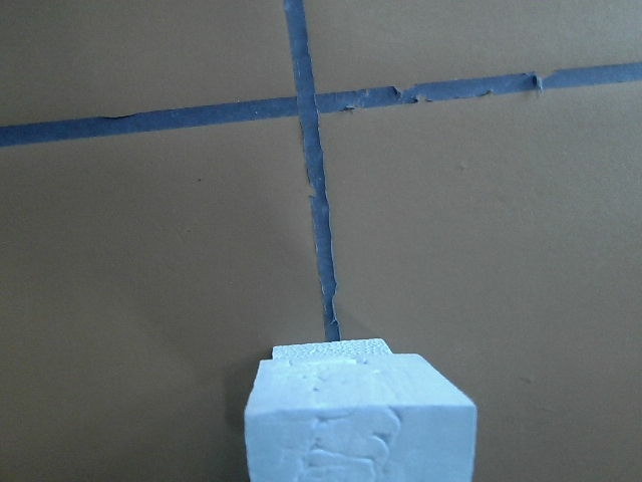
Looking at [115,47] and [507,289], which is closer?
[115,47]

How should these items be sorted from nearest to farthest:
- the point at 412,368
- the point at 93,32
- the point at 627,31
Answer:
the point at 412,368, the point at 93,32, the point at 627,31

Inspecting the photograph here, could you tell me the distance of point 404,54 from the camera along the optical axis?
247mm

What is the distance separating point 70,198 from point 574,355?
0.940 feet

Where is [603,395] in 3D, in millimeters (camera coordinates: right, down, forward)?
(163, 88, 269)

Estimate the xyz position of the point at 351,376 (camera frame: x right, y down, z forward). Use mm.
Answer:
(11, 46, 164)

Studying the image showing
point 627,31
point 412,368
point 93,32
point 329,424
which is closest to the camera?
point 329,424

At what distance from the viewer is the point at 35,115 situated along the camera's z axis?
0.763 feet

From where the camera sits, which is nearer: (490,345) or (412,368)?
(412,368)

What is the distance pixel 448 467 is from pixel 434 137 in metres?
0.167

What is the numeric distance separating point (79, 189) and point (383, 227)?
15.8cm

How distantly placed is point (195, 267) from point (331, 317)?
7.7cm

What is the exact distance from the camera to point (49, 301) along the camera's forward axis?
23.9 cm

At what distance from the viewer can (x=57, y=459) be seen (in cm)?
24.4

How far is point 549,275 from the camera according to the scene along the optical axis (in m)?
0.261

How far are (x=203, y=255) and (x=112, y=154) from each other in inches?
2.69

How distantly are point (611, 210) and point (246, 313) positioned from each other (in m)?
0.211

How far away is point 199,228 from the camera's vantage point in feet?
0.798

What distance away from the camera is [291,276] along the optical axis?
249 millimetres

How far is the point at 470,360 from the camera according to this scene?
260 millimetres

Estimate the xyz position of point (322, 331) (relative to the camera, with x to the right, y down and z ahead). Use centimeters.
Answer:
(0.1, 4.8, 25.2)

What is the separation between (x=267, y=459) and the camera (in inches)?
5.43

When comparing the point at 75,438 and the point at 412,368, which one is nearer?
the point at 412,368
